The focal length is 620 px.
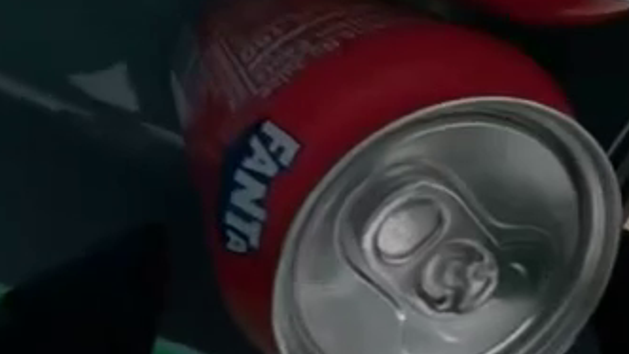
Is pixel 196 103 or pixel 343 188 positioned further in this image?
pixel 196 103

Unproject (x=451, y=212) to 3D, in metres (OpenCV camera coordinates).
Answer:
(0.019, 0.005, 0.087)

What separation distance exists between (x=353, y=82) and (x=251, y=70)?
0.078 ft

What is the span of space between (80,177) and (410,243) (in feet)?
0.378

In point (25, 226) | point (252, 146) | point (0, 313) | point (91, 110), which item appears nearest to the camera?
point (0, 313)

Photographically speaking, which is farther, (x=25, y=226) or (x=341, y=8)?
(x=25, y=226)

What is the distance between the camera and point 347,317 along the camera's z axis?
0.091 metres

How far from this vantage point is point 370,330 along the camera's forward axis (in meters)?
0.092

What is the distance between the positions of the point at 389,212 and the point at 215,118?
0.119ft

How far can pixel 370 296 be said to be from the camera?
9.0 cm

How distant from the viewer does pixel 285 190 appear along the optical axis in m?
0.084

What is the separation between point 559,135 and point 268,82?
4.3 cm

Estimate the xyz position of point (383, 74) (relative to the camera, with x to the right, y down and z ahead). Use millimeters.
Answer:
(9, -14, 82)

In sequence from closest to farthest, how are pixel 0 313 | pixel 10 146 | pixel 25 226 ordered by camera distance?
pixel 0 313 → pixel 25 226 → pixel 10 146

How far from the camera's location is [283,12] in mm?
112

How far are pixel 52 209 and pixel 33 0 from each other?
0.205 ft

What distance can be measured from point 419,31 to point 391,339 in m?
0.046

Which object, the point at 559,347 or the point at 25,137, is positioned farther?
the point at 25,137

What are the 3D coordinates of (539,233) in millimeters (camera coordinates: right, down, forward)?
(33, 8, 91)

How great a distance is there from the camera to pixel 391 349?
0.094 metres

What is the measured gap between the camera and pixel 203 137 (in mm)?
107

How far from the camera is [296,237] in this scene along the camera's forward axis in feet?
0.274

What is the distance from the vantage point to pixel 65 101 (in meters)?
0.184
